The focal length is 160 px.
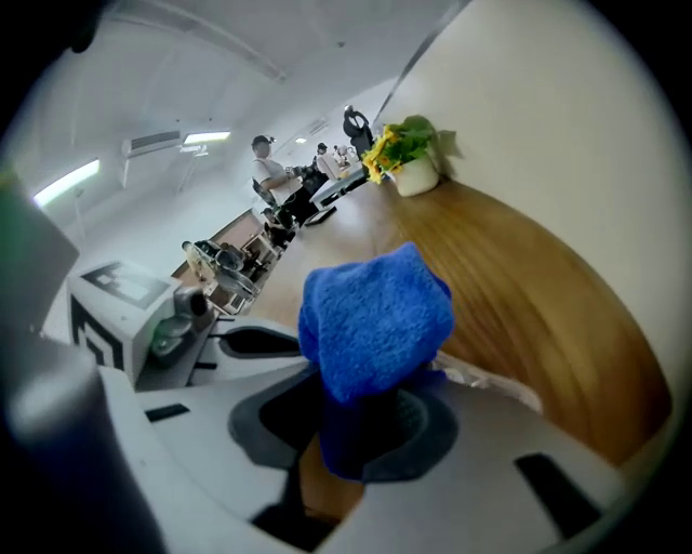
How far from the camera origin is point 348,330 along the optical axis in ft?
0.26

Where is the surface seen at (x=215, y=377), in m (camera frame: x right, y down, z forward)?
(-0.082, 0.061, 0.076)

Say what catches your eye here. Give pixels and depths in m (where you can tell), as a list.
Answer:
- calculator [492, 386]
- cloth [373, 320]: 0.076 m

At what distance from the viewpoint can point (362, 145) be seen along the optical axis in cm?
87.3

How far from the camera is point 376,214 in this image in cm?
40.0

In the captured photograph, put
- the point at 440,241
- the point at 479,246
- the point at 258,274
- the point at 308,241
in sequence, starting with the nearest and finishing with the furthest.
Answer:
the point at 479,246
the point at 440,241
the point at 308,241
the point at 258,274

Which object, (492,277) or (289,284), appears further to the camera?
(289,284)

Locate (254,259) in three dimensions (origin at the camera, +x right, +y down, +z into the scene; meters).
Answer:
(-2.308, -0.497, 3.721)

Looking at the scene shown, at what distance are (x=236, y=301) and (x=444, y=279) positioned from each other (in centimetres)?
366.7

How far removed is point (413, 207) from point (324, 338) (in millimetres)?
340

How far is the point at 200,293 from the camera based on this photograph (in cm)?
10.6

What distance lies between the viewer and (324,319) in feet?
0.28

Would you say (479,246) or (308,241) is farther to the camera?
(308,241)

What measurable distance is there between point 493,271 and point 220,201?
5.19m

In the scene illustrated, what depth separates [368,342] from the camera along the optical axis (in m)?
0.07

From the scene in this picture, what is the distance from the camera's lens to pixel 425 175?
31.6 centimetres

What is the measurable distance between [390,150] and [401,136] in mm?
40

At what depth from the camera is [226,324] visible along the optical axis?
12.5 centimetres
